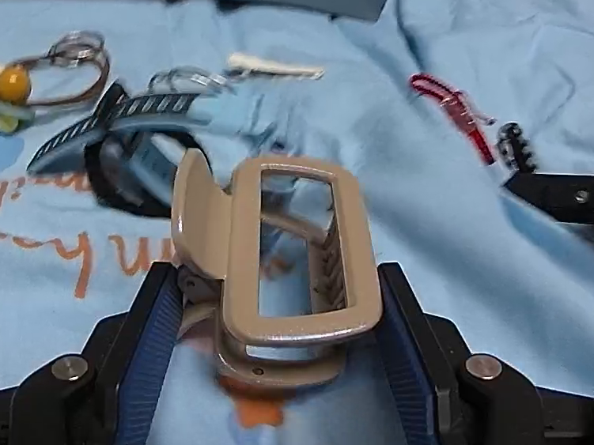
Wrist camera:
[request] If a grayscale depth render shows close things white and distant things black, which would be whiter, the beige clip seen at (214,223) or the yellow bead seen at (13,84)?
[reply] the beige clip
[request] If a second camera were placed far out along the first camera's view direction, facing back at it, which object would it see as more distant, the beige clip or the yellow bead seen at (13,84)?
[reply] the beige clip
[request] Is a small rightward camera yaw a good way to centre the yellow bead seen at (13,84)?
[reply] no
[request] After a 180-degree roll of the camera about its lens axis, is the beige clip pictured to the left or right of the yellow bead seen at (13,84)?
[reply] left
